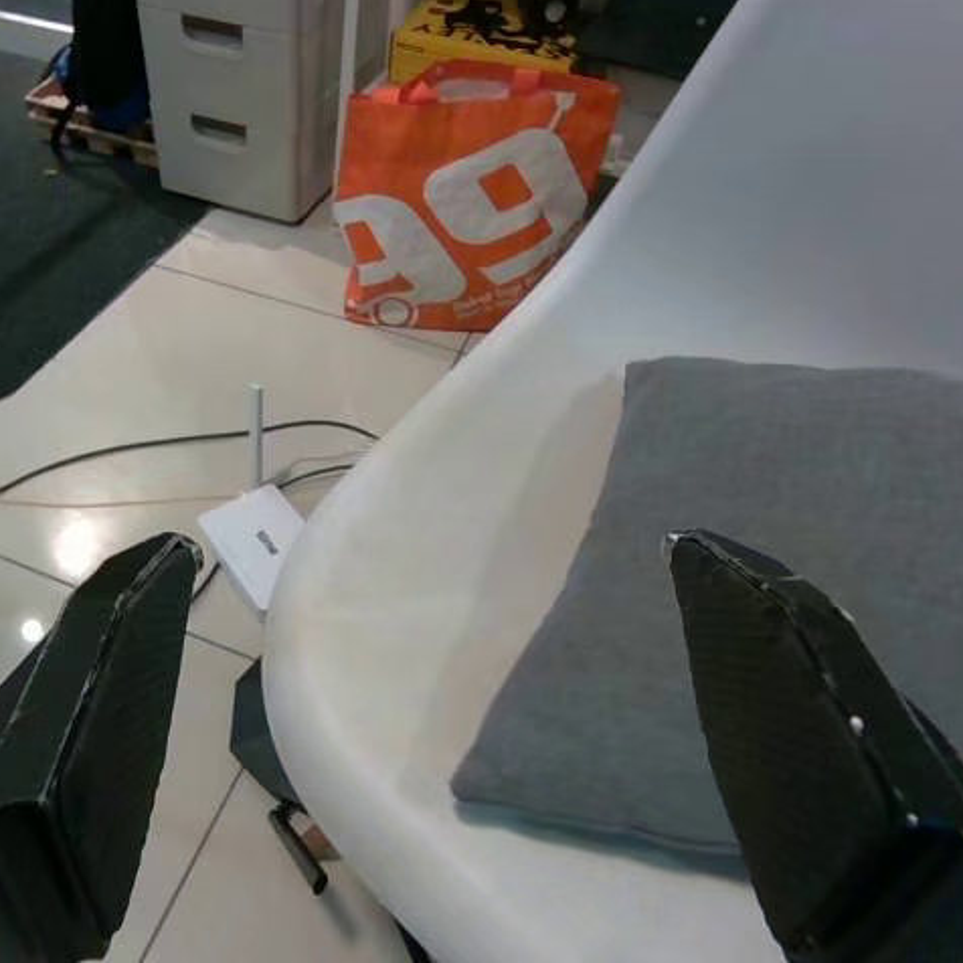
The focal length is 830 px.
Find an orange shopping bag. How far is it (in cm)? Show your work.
Pixel: (468, 162)
Edges: (452, 328), (488, 63)
Apparent size = sqrt((488 - 452)**2 + (328 - 63)**2) = 267 px
Actual size ~ 32.3 cm
Depth = focal length * actual size / apparent size = 830 * 32.3 / 267 = 100.4 cm
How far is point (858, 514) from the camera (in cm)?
36.7
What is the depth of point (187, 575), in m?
0.11
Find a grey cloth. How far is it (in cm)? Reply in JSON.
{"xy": [872, 478], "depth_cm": 37.3}
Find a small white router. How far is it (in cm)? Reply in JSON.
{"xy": [253, 529], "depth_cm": 87.3}
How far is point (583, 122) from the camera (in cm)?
96.8
